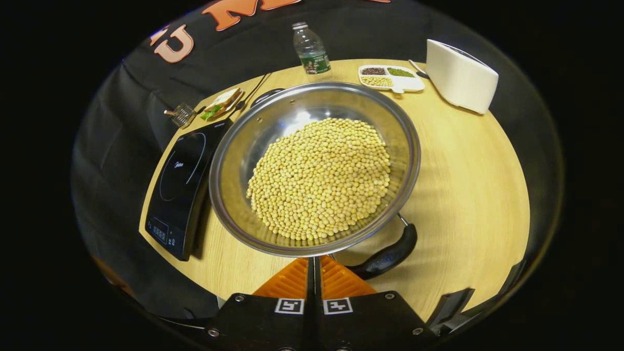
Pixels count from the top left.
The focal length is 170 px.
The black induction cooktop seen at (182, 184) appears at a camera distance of 256 mm.
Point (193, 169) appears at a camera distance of 263 mm.
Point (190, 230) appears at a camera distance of 207 mm.
